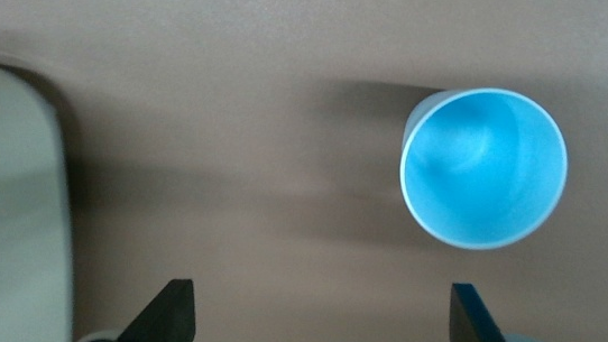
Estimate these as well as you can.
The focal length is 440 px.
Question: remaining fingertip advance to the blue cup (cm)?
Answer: 11.5

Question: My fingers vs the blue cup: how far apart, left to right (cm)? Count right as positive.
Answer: 9.6

